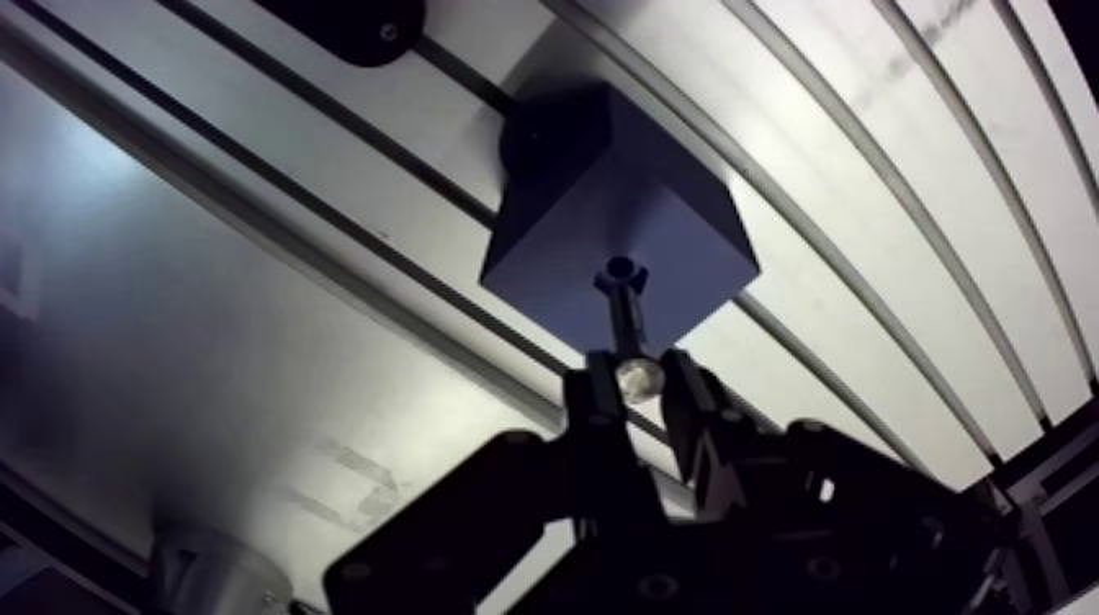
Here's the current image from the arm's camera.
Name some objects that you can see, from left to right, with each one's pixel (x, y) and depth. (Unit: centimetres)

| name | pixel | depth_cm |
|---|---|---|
| black metal rod | [427, 48] | 25.3 |
| dark blue box | [592, 179] | 20.2 |

